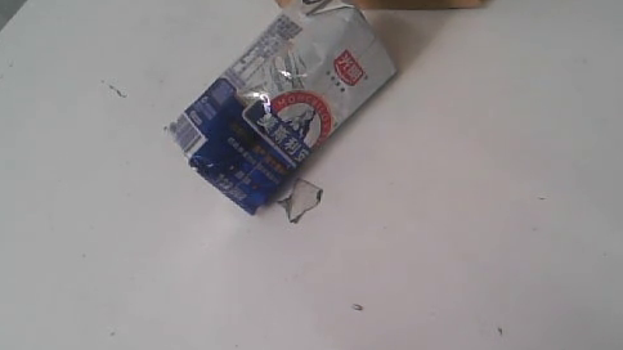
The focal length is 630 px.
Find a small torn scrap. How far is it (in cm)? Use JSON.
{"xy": [306, 197], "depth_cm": 28.7}
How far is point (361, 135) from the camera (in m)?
0.289
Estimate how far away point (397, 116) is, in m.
0.283
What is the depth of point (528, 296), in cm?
20.8
